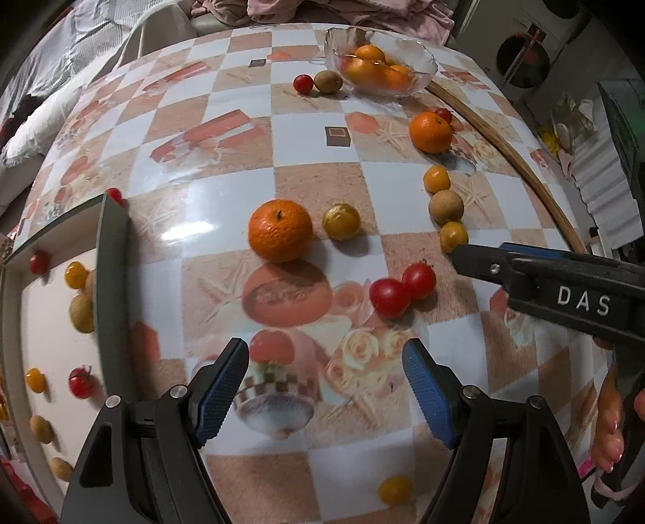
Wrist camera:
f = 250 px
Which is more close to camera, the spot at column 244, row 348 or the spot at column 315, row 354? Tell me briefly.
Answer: The spot at column 244, row 348, it seems.
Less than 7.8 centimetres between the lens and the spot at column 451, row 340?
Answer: No
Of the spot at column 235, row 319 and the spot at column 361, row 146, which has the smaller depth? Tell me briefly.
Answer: The spot at column 235, row 319 is the nearer one.
